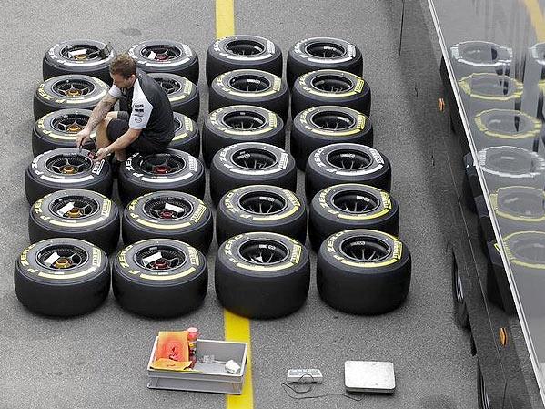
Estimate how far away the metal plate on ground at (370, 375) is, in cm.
881.2
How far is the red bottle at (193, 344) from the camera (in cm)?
875.0
